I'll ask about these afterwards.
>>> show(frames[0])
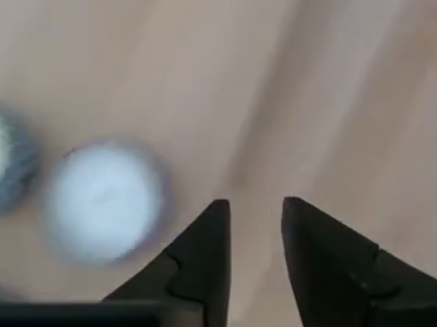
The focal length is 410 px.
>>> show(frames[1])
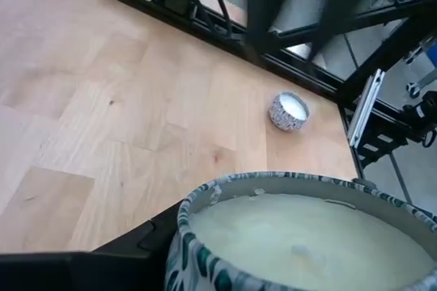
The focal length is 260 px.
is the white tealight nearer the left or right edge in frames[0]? left
